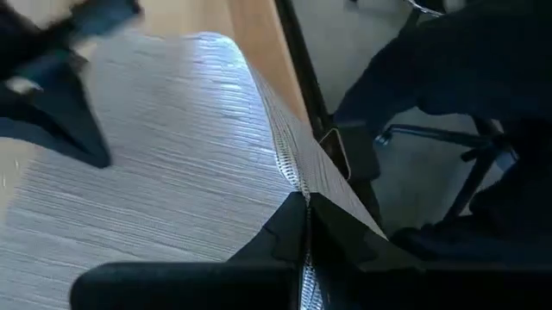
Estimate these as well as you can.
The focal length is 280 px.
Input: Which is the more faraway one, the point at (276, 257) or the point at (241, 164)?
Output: The point at (241, 164)
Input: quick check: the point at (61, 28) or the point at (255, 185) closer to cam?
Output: The point at (61, 28)
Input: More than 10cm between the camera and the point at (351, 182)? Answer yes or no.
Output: Yes
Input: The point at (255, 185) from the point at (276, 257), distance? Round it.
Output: 18cm
